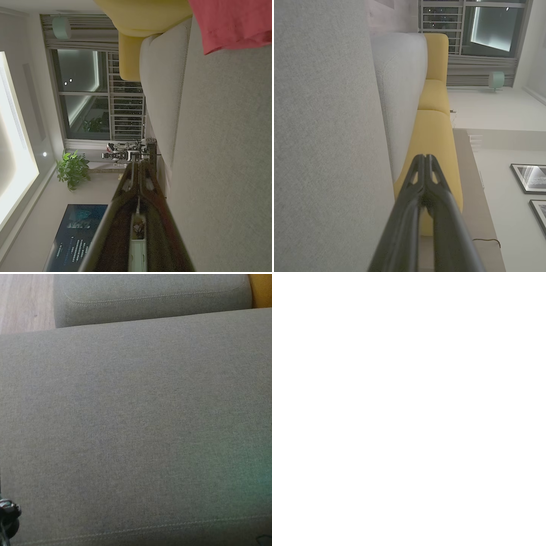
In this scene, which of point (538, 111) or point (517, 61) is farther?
point (517, 61)

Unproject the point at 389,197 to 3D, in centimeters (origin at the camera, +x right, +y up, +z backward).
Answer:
(-5.6, -16.9, -50.4)

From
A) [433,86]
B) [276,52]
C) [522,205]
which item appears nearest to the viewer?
[276,52]

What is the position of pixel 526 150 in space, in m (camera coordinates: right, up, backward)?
(1.428, -0.181, -2.139)

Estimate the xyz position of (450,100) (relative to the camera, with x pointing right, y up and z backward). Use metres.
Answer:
(0.668, 0.579, -3.034)

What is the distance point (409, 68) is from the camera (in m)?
1.000

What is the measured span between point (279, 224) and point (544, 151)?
8.610 feet

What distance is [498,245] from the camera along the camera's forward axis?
86.3 centimetres

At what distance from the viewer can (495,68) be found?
3.631 metres

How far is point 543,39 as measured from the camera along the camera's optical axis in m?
3.079

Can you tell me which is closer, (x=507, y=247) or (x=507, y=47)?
(x=507, y=247)

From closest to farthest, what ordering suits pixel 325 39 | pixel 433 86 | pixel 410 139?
pixel 325 39 < pixel 410 139 < pixel 433 86

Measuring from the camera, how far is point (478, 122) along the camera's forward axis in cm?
224.9

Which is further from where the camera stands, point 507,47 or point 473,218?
point 507,47

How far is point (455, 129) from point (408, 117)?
1.297 meters

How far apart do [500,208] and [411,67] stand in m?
1.295

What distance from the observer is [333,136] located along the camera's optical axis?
0.748 ft

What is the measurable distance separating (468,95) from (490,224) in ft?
8.775

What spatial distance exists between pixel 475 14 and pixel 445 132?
10.584 feet

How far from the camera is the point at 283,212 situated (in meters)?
0.160

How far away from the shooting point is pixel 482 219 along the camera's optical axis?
1.014 meters

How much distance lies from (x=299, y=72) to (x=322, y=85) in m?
0.033

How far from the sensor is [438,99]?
80.47 inches
